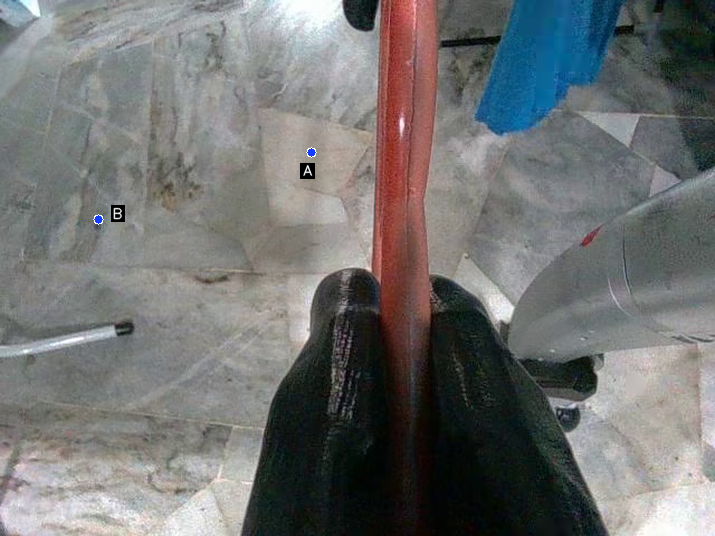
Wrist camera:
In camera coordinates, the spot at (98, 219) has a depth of 106 centimetres.
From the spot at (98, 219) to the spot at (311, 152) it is 52 centimetres.
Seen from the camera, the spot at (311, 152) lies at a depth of 107 centimetres.
